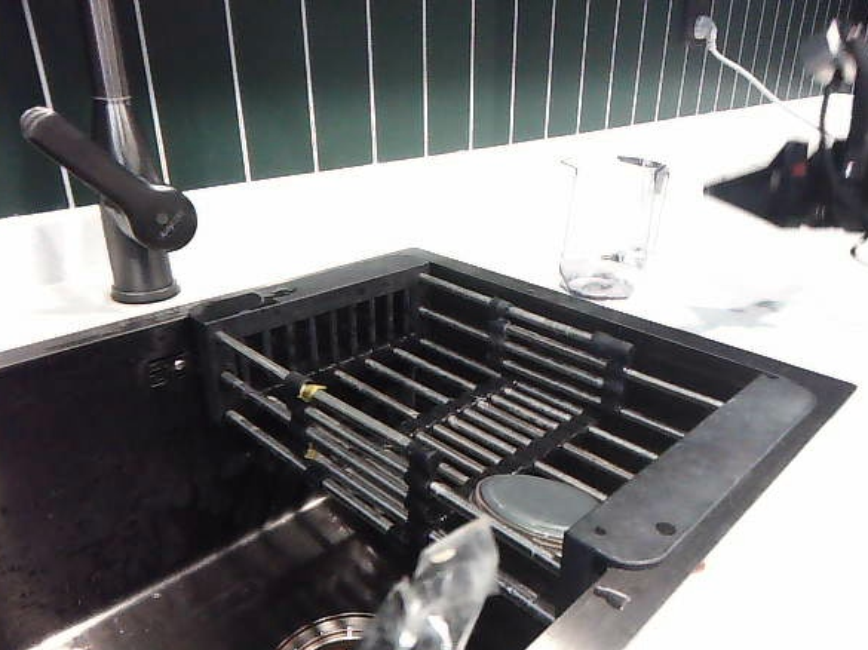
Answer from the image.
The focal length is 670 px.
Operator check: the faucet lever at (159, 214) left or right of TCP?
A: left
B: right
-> A
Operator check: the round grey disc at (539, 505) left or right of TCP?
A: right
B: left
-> A
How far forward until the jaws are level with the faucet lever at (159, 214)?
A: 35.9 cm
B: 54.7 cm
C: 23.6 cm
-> A
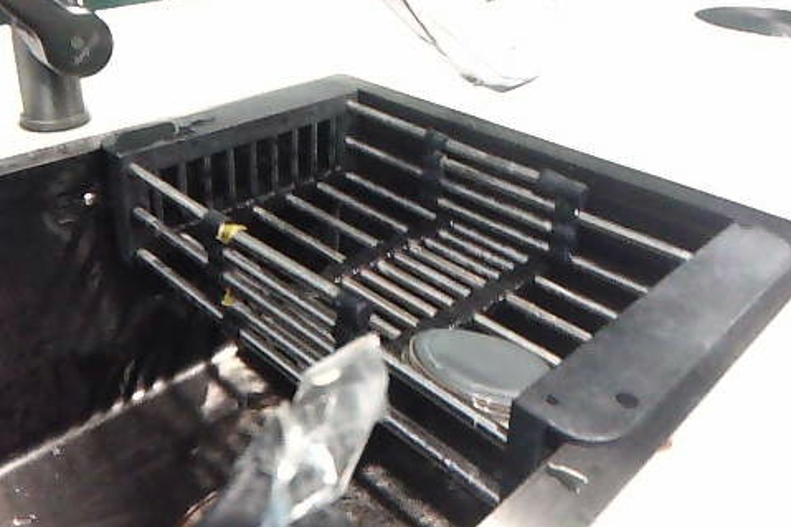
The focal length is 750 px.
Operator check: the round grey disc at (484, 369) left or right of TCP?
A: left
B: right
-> B
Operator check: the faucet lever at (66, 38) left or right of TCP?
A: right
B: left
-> B
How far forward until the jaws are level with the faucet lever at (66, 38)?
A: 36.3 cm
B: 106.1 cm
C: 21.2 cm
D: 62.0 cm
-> A
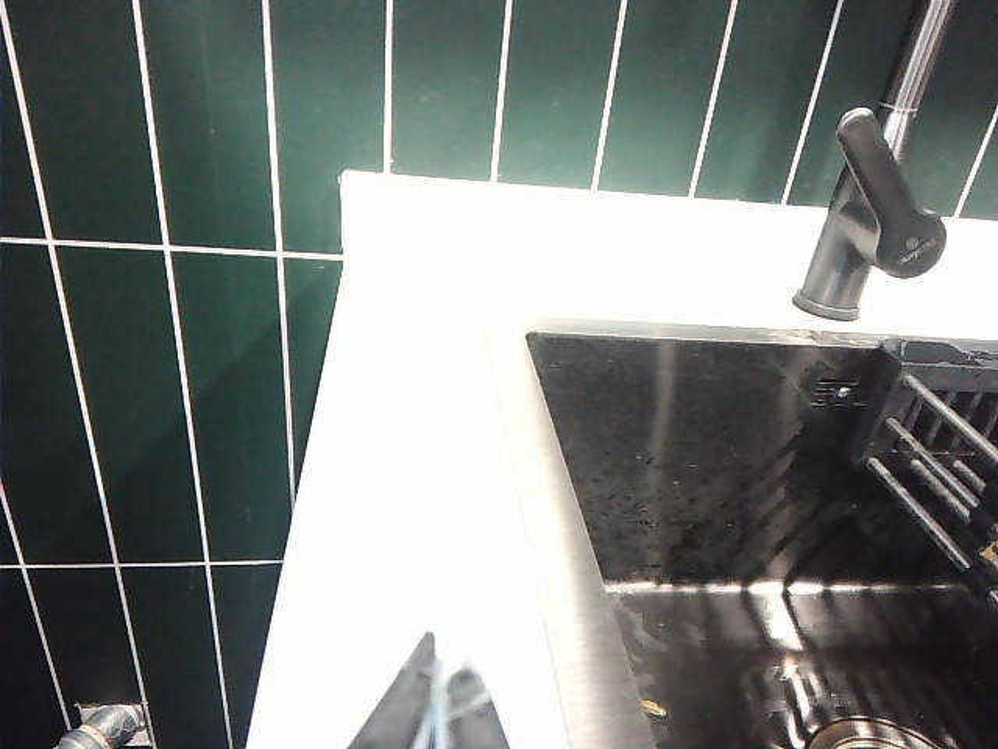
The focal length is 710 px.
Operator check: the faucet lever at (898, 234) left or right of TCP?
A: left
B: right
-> B
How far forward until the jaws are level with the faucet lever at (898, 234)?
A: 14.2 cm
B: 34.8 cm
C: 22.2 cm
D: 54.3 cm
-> B
